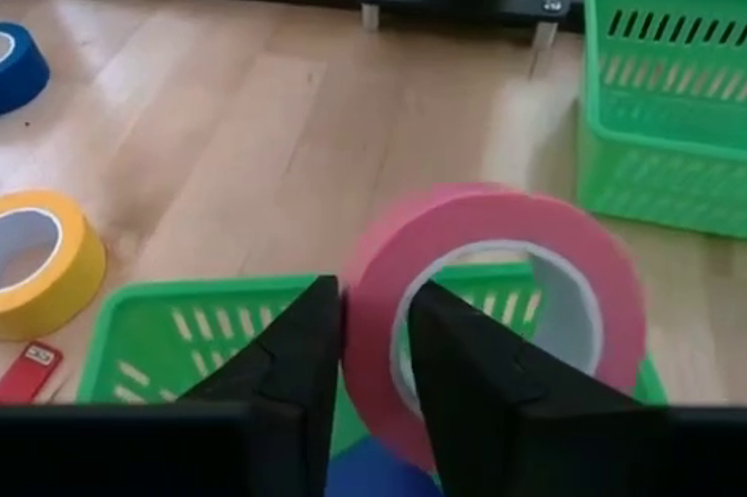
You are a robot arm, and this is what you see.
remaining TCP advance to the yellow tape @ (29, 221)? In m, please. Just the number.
0.113
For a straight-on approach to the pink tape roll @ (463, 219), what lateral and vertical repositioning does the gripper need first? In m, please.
right 0.016 / up 0.020
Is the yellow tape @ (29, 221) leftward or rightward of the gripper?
left
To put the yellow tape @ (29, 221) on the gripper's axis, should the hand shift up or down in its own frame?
down
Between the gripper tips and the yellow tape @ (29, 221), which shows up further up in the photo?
the yellow tape @ (29, 221)
